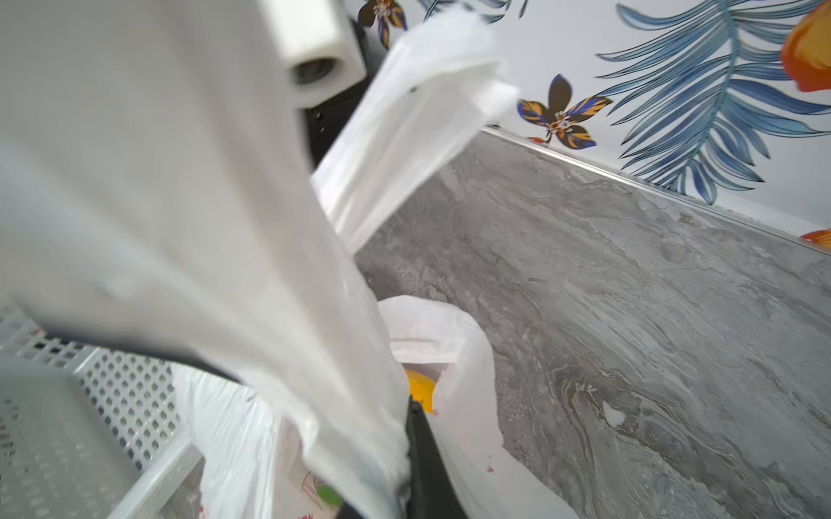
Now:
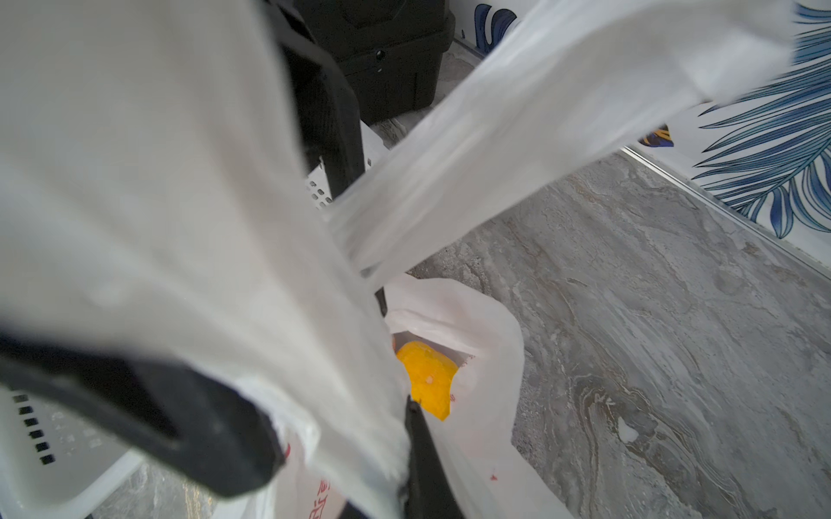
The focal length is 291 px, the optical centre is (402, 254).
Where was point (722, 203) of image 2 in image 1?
[652, 184]
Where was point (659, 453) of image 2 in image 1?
[650, 430]
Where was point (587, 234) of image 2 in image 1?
[538, 235]
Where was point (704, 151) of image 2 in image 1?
[622, 143]
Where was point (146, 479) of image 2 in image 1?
out of view
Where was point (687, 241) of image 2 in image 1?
[629, 222]
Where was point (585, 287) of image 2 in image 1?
[545, 283]
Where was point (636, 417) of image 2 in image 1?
[619, 398]
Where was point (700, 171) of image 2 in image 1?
[625, 160]
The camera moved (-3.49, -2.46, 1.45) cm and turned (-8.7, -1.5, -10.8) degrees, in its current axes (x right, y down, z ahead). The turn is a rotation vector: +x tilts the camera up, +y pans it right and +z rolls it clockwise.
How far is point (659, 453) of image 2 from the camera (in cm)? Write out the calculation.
Same point in image 1: (650, 430)
Lens distortion: small, but non-square pixels can throw off triangulation
Depth ≈ 28.6 cm
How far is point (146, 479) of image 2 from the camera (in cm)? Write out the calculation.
Same point in image 1: out of view, so can't triangulate
Depth ≈ 27.0 cm
